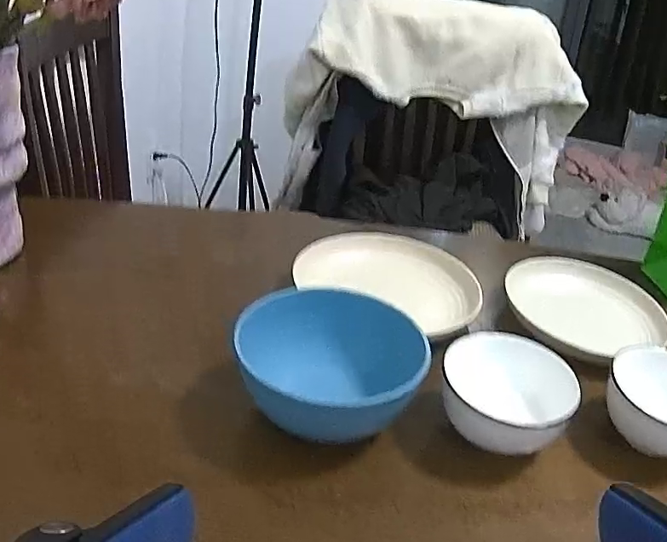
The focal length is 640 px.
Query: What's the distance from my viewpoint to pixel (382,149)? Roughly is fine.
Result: 1.5 meters or so.
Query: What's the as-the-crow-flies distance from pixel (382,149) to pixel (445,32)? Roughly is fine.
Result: Best guess: 0.3 meters.
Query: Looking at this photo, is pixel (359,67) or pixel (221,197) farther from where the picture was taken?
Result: Pixel (221,197) is more distant.
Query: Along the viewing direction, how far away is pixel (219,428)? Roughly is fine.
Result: It's about 0.5 meters away.
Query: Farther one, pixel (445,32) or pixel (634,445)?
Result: Pixel (445,32) sits farther back.
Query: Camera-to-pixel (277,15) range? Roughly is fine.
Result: Looks like 1.7 meters.
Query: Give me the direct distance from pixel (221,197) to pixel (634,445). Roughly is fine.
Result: ~1.6 meters
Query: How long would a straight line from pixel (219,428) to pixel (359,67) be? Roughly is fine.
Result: Close to 1.0 meters.
